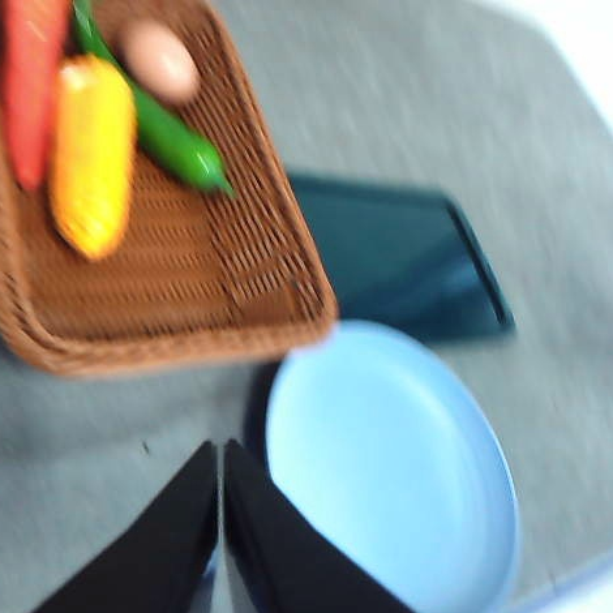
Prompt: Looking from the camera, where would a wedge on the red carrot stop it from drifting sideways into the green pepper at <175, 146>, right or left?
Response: right

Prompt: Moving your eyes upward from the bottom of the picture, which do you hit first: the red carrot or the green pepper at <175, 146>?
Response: the green pepper

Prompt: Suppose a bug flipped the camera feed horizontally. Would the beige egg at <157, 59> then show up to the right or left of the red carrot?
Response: left

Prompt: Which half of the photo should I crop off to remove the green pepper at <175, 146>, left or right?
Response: left

